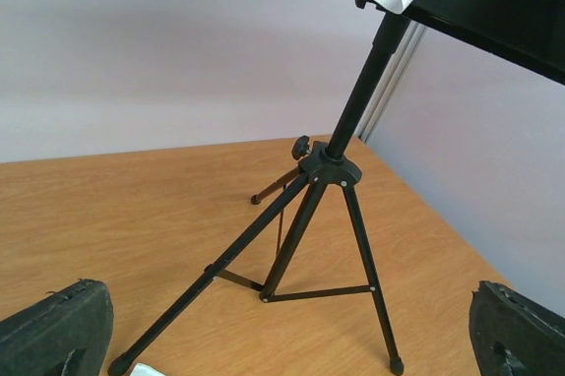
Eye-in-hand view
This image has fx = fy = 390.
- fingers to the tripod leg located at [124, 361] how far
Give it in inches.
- 15.9 in.
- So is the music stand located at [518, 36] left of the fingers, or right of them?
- Right.
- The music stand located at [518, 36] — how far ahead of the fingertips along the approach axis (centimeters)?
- 19.3 cm.
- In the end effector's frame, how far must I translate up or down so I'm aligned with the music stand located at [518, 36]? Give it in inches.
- Up by 1.5 in.
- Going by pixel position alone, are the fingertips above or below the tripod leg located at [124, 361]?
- Above.
